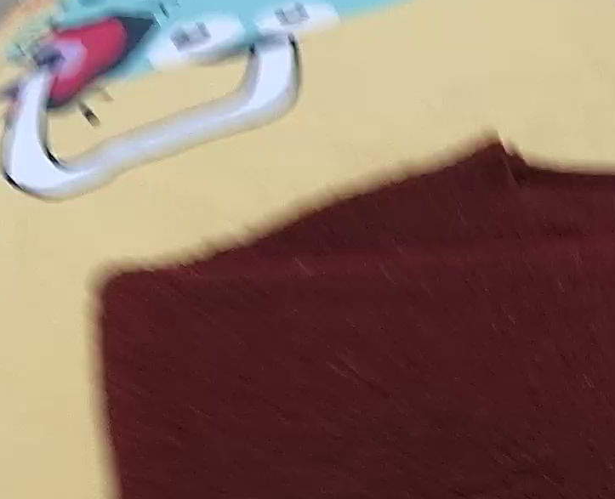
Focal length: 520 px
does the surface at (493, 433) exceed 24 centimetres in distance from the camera nope
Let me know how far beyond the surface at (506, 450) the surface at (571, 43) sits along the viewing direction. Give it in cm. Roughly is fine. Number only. 18
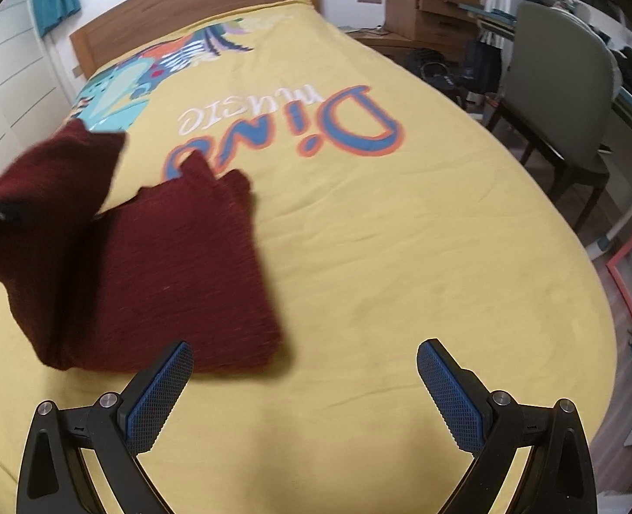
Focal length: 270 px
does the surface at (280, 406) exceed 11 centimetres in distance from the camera yep
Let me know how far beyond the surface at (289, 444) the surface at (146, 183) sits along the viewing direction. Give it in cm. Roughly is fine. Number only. 16
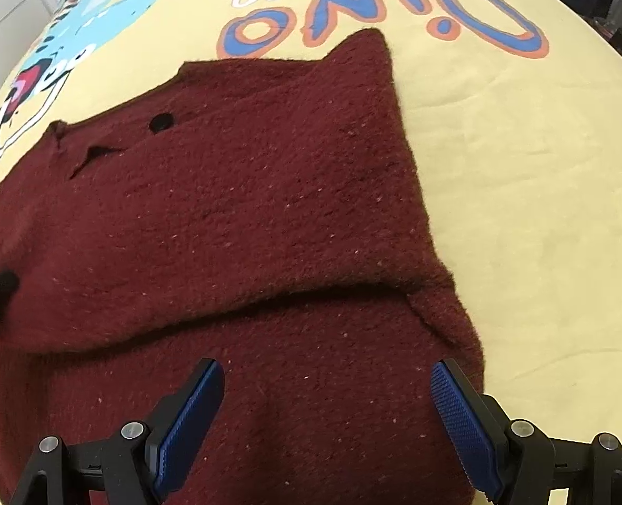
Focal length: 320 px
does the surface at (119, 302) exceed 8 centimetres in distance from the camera yep
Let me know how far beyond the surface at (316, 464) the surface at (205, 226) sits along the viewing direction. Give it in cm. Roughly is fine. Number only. 4
